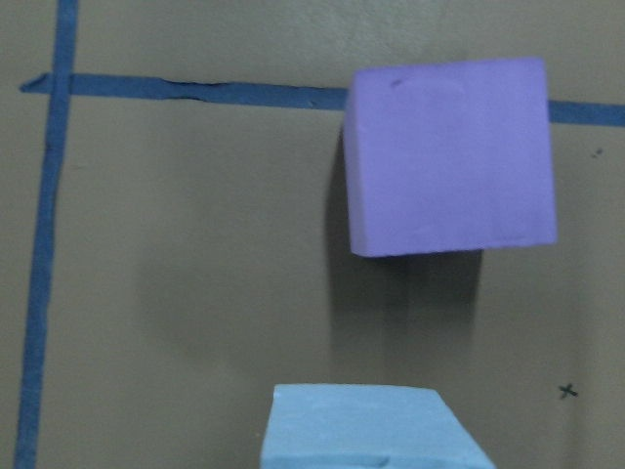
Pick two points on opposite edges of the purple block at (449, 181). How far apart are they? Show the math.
Physical size ≈ 6.0 cm
Endpoints: (441, 64), (454, 250)
Apparent size = √((454 − 441)² + (250 − 64)²) = 186 px
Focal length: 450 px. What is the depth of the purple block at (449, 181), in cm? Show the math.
Depth = focal length × physical size / apparent size = 450 × 6.0 / 186 = 14.5 cm
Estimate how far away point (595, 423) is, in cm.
20.7
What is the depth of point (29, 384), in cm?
20.1
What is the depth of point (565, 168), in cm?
20.9
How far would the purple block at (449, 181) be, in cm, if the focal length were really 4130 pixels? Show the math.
Depth = focal length × physical size / apparent size = 4130 × 6.0 / 186 = 133.2 cm
